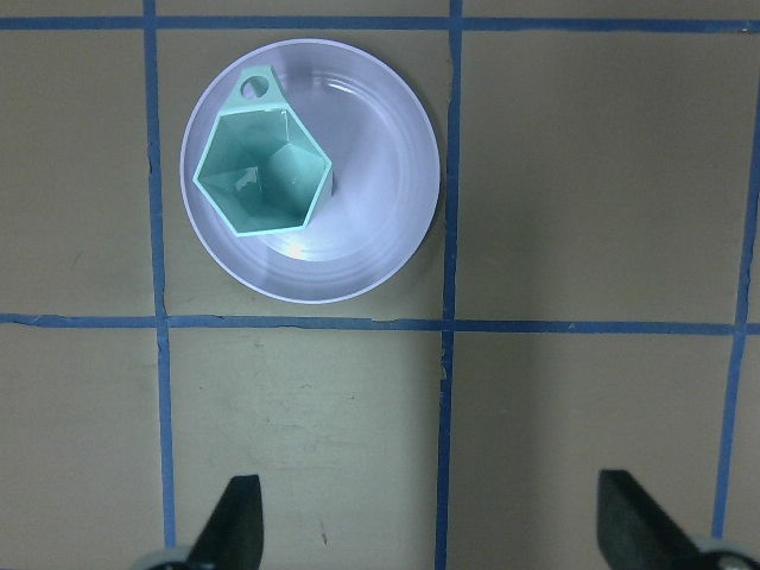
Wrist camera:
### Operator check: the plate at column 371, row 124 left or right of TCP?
Left.

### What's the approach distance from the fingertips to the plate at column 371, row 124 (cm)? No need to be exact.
~30 cm.

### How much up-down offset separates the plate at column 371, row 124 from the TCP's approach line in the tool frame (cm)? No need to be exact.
Up by 16 cm.

